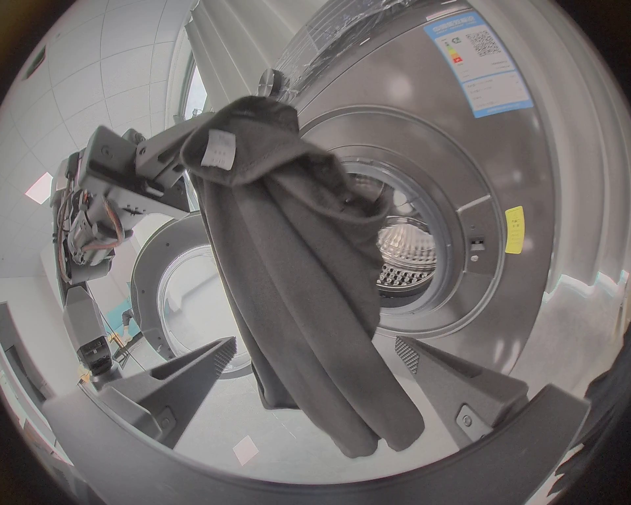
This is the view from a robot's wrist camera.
### What's the depth to the surface at <395, 112>, in centimeters? No need to be exact. Digits only.
14

### Seen from the camera, which is farther off, the surface at <197, 171> or the surface at <331, 145>?
surface at <331, 145>

### Could you figure out which of the surface at <331, 121> and the surface at <216, 128> is farther away?
surface at <331, 121>

### Am I right that the surface at <307, 94> is closer to the camera than the surface at <444, 165>, or not? Answer yes or no.
No

